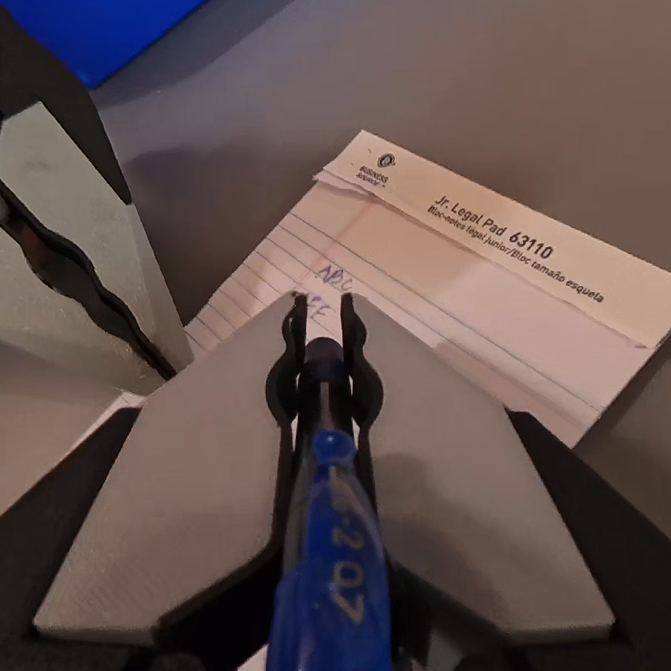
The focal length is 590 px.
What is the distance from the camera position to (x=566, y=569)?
0.070 meters

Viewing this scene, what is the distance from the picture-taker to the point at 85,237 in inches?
7.08

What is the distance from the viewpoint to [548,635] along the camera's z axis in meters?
0.063

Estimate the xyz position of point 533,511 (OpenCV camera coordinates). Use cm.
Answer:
(2.6, 2.3, 7.7)

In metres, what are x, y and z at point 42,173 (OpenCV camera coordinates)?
(-0.090, -0.049, 0.179)

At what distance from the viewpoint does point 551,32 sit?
21.4 cm

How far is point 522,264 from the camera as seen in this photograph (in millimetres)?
174

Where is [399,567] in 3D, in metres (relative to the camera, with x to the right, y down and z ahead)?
(0.008, 0.028, 0.069)

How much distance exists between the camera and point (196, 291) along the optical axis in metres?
0.221

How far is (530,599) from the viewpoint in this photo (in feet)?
0.218

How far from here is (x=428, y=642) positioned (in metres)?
0.069

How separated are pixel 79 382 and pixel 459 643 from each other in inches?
7.70

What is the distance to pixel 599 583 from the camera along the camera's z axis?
68 mm
